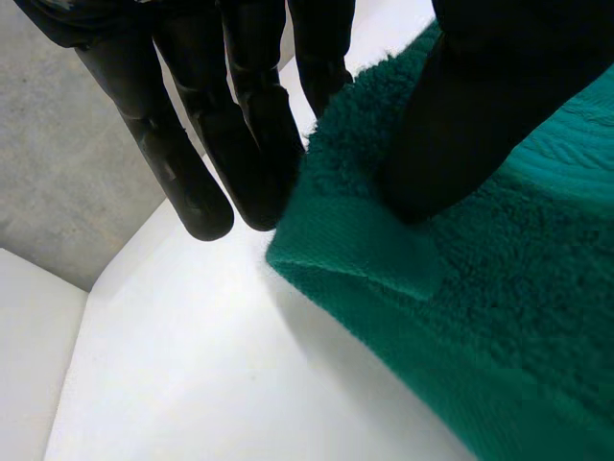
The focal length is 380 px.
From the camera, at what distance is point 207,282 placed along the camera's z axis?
0.279 m

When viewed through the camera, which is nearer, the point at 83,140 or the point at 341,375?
the point at 341,375

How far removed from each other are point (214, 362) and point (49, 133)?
0.445 meters

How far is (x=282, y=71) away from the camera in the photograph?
1.788 ft

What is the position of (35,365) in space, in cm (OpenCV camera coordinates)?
(-27.9, 13.5, 38.2)

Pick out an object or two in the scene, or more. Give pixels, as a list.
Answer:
- towel (498,288)

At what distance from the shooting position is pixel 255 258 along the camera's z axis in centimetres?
25.0

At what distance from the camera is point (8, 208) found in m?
0.501

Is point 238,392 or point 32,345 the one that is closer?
point 238,392

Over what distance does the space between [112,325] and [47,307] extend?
15.2 cm

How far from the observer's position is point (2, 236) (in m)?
0.510

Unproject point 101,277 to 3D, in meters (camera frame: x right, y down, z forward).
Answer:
(-0.307, 0.064, 0.556)

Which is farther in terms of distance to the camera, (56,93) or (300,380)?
(56,93)

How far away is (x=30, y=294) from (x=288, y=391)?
1.491 feet

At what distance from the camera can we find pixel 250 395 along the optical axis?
17.6 centimetres

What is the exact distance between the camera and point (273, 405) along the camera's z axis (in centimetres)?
16.3

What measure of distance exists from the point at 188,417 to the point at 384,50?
321 mm

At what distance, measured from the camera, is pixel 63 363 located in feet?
1.339
